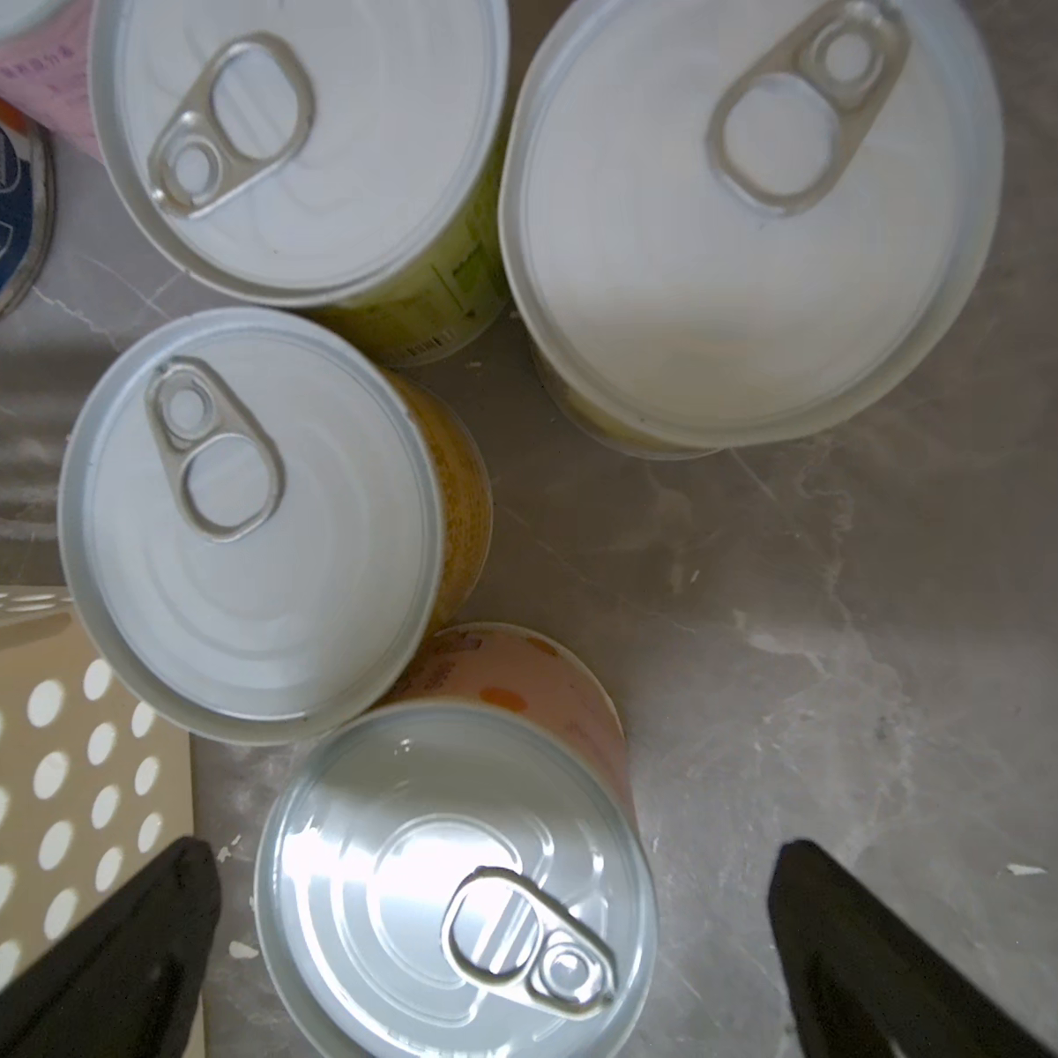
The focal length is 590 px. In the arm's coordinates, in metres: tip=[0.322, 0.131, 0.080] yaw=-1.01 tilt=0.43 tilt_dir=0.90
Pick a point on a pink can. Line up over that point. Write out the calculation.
Pink can: at (457, 915)
Spot straight below the gripper: (496, 825)
Gap right in the image ≈ -0.007 m
Gap up in the image ≈ -0.017 m
Image right, in the arm's axes = (cos(yaw), sin(yaw)) = (cos(-1.01), sin(-1.01)) = (0.532, -0.847)
Image up, in the arm's axes = (-sin(yaw), cos(yaw)) = (0.847, 0.532)
Move = gap right * image right + gap up * image up = -0.007 * (0.532, -0.847) + (-0.017) * (0.847, 0.532) = (-0.018, -0.003) m
Target = tip + move = (0.322, 0.131) + (-0.018, -0.003) = (0.304, 0.128) m
Length of the move = sqrt((-0.018)^2 + (-0.003)^2) = 0.018 m
Lined up already (within 0.02 m)? 0.018 < 0.02, so yes
